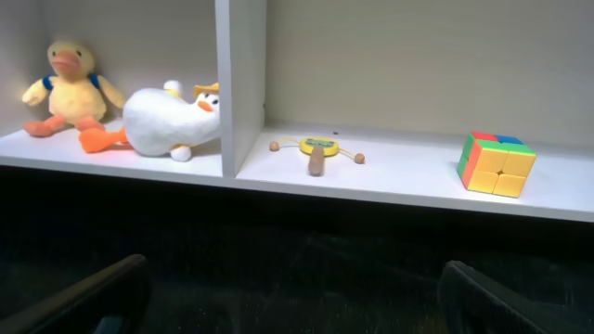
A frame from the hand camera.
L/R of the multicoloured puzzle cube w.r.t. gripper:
right
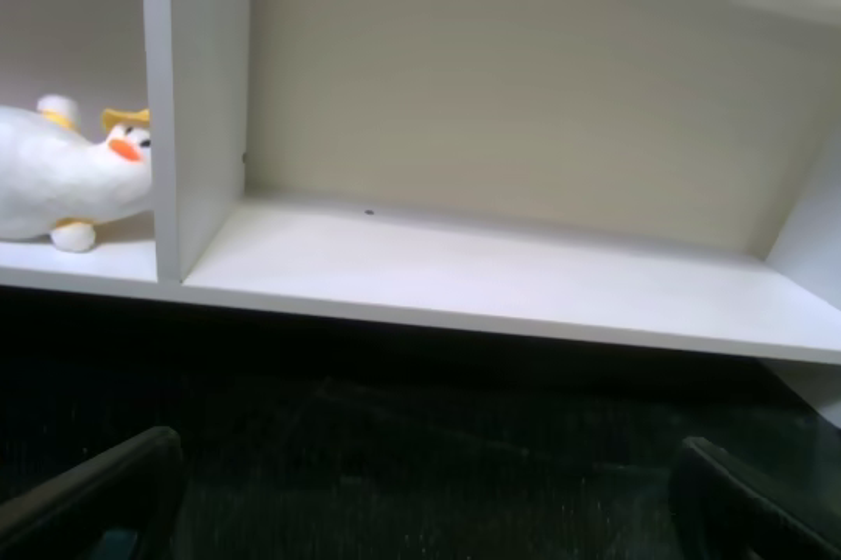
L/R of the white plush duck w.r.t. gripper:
left
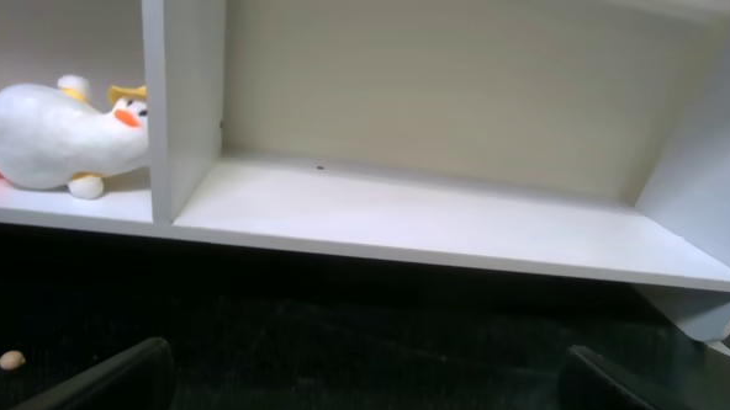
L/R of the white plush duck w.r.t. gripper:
left
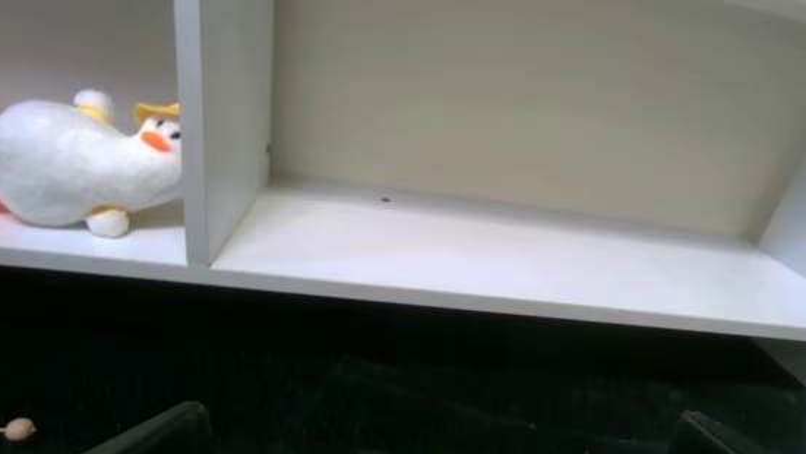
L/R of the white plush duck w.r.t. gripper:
left
